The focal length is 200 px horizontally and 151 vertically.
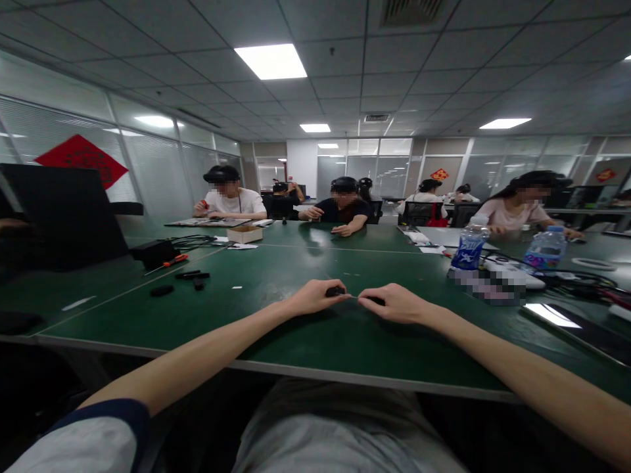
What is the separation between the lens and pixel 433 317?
0.310m

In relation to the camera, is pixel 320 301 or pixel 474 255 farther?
pixel 474 255

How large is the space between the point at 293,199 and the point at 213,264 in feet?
8.165

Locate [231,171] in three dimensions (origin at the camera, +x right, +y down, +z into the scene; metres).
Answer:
(-0.583, -0.607, 1.453)

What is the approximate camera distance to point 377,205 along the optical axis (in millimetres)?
2564

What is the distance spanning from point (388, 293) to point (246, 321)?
0.234 m

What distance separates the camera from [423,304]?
0.327 metres

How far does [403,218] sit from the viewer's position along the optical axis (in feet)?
8.945

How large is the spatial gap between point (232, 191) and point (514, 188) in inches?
72.64

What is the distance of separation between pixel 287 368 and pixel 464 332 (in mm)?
263

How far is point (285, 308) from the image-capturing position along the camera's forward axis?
347 millimetres

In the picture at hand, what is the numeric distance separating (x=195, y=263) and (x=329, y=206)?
1.023 metres

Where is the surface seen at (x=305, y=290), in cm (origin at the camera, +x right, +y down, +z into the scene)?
(-1.8, 13.1, 37.5)

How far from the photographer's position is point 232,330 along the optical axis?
0.296m

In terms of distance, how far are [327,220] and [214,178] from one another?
0.848 m

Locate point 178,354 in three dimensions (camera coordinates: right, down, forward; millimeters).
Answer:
(-169, 193, 258)

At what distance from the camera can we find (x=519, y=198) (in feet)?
4.042

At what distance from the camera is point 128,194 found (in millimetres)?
3687

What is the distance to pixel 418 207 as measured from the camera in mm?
2475
